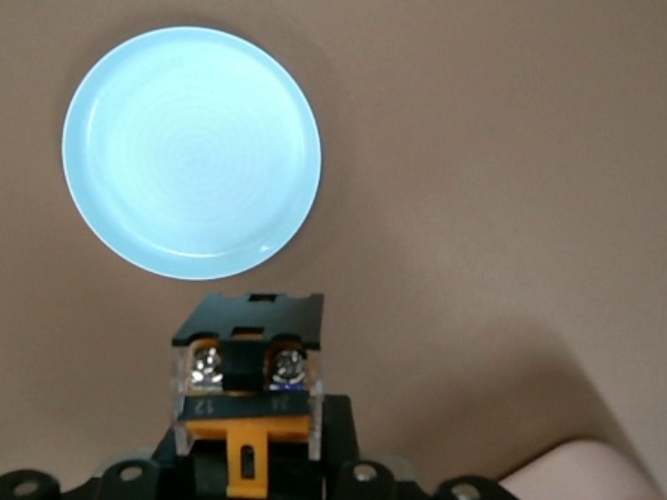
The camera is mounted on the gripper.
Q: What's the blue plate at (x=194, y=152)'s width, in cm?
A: About 18.6 cm.
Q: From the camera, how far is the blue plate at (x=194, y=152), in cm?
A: About 43.7 cm.
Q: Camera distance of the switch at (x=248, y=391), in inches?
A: About 4.6 in.
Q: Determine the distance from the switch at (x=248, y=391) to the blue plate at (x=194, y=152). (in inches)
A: About 13.3 in.
